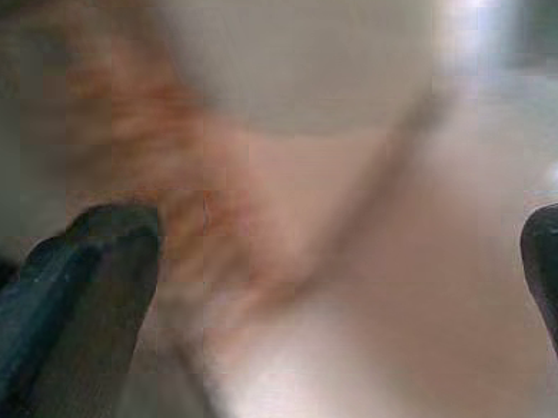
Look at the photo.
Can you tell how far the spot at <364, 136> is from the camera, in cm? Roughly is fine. 92 cm
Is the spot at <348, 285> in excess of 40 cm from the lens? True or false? True
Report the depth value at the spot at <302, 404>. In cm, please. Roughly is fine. 85 cm
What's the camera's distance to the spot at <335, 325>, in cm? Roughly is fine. 89 cm
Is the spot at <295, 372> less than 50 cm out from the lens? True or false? False
